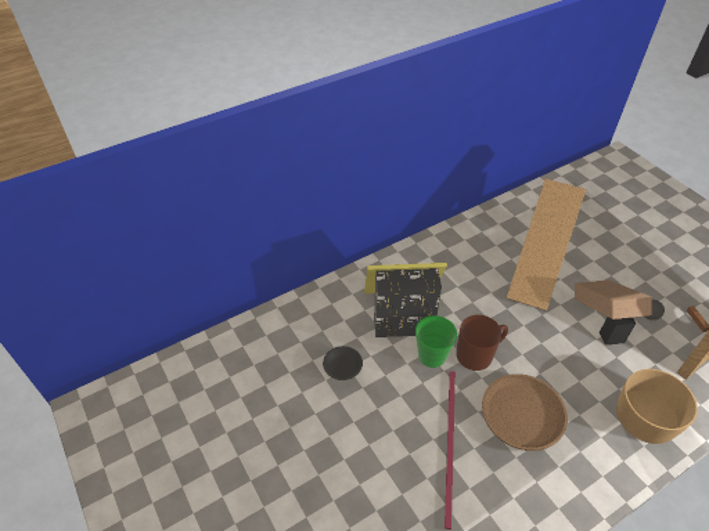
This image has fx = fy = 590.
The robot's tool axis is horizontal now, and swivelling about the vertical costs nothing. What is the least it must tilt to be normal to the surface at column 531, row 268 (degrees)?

roughly 51°

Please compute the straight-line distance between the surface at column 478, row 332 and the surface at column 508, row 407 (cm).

roughly 15.8 centimeters

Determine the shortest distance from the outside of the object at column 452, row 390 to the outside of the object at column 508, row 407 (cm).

roughly 4.9 centimeters

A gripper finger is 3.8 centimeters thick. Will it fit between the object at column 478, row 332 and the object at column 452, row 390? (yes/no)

no

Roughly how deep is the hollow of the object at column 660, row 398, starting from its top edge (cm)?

roughly 6.2 centimeters

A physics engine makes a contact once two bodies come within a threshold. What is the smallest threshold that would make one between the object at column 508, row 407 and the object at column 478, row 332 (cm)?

roughly 3.6 centimeters

